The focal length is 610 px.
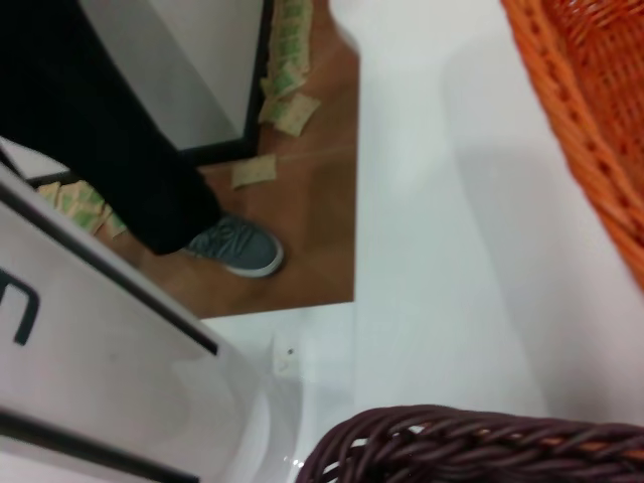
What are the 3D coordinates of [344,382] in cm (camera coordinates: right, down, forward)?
(2.0, 18.2, 79.3)

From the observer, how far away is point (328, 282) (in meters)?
1.152

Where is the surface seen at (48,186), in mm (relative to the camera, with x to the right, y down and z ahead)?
(-748, -150, 1642)

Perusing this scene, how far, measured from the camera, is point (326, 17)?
1487 millimetres

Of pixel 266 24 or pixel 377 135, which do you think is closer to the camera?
pixel 377 135

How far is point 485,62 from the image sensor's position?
0.362m

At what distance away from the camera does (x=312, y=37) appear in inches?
57.91

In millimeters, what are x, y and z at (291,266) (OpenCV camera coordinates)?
(-74, 46, 1198)

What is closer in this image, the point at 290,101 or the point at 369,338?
the point at 369,338

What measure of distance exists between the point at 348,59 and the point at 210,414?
3.153 ft

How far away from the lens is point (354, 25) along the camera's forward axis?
413 mm

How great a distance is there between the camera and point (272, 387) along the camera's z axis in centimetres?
80.6

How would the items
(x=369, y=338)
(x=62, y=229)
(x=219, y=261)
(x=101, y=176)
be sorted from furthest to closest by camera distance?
(x=219, y=261), (x=101, y=176), (x=62, y=229), (x=369, y=338)

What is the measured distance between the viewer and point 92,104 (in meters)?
0.771

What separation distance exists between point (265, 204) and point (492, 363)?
104.8cm

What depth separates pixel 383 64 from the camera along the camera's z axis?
0.386m

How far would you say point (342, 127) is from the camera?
4.303 feet

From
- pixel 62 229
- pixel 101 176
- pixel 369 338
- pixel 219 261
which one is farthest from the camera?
pixel 219 261

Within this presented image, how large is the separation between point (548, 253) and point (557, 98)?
74 mm

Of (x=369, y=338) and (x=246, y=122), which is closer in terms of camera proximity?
(x=369, y=338)

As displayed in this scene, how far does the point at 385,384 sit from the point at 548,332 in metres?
0.077

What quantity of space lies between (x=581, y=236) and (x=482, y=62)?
12.9cm

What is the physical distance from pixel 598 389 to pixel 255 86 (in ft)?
4.028
